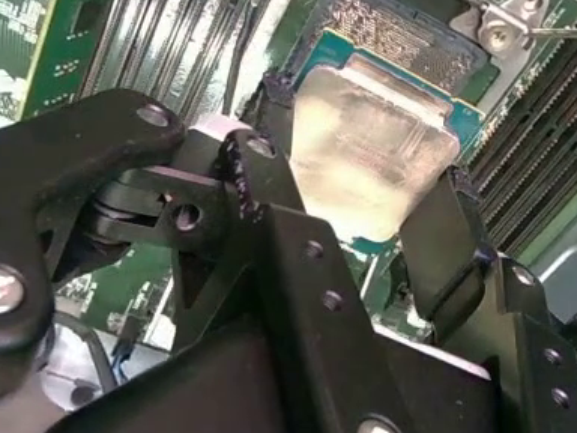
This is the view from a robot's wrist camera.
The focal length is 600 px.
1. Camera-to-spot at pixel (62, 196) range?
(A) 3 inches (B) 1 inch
A
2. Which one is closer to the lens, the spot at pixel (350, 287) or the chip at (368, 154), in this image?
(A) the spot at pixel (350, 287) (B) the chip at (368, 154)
A
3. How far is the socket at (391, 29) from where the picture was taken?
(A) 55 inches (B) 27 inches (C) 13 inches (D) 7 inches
D
